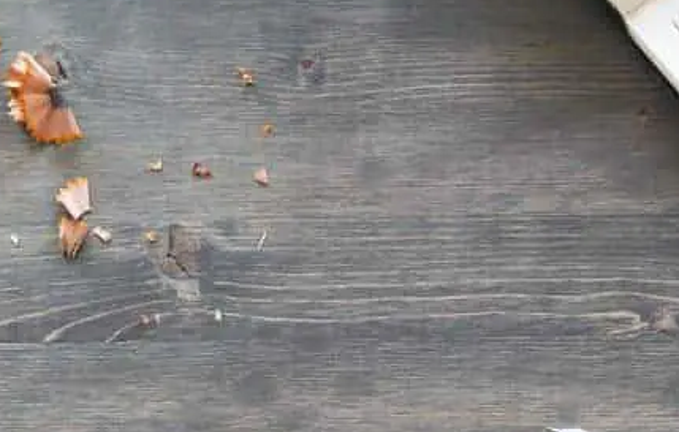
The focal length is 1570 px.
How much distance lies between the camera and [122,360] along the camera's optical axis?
0.78 m

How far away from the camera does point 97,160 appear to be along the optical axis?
2.62 feet

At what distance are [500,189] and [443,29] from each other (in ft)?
0.29

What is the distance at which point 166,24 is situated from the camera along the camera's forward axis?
81cm

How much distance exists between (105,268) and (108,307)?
0.02 meters

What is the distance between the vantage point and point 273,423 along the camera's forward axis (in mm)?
770

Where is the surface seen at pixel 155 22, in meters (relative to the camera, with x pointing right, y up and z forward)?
(-0.09, 0.10, 0.81)

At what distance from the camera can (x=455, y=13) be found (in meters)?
0.80

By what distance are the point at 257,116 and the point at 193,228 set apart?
0.07m

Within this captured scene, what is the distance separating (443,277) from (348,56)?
123 millimetres

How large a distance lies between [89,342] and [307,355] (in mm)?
109

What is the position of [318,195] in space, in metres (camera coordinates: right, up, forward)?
(-0.01, 0.01, 0.79)

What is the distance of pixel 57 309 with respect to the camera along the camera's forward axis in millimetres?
788

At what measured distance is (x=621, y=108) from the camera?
0.79m

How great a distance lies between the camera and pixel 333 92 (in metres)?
0.80

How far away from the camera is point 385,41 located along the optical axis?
2.63 feet

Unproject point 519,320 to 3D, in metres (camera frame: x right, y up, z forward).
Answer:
(0.09, -0.05, 0.77)

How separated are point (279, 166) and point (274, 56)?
0.19 feet
